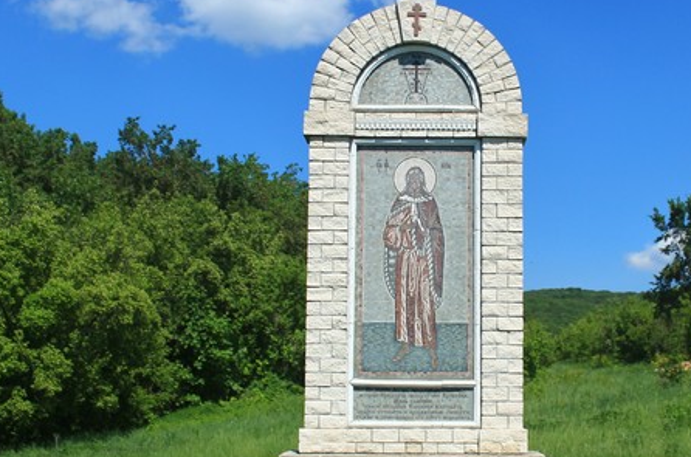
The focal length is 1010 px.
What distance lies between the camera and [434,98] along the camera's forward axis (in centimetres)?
1250

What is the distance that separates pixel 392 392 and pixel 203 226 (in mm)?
29939

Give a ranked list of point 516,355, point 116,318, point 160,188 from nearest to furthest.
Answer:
point 516,355, point 116,318, point 160,188

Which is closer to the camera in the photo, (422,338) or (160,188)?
(422,338)

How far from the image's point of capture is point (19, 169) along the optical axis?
51114mm

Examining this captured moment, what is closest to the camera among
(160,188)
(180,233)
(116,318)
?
(116,318)

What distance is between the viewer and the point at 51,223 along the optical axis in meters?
29.1

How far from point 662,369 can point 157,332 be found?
15.2 m

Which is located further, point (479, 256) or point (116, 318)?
point (116, 318)

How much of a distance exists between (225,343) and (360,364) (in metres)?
27.1

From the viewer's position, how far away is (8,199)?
40.3 metres

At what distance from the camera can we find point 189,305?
127ft

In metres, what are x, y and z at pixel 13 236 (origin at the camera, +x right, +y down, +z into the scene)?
(-8.83, 0.22, 28.21)

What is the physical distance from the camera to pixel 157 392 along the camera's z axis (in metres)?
36.7

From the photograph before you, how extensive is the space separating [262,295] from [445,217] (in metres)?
27.0

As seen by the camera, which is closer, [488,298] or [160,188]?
[488,298]

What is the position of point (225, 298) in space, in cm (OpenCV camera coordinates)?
(-452, 266, 3920)

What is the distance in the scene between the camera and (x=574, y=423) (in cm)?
1973

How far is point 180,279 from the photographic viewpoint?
38.2m

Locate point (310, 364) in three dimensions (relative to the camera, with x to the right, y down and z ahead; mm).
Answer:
(-411, 1645, 12286)

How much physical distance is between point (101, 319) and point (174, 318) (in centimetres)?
947

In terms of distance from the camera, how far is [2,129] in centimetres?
5296

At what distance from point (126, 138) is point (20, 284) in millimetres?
32788
